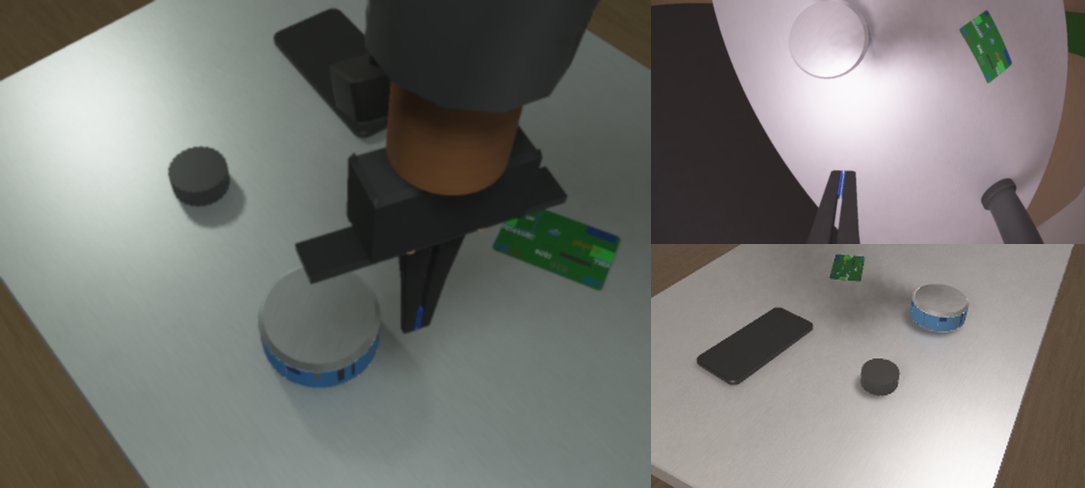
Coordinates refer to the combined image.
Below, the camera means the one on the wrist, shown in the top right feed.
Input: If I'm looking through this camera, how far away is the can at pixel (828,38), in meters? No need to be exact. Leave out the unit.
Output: 0.16
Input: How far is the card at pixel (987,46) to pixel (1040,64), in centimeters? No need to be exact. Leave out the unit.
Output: 12
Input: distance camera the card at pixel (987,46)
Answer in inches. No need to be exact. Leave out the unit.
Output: 7
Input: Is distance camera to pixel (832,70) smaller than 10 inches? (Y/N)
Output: Y
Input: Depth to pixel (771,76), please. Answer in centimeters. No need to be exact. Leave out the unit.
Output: 21
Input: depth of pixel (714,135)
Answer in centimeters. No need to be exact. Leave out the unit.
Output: 42
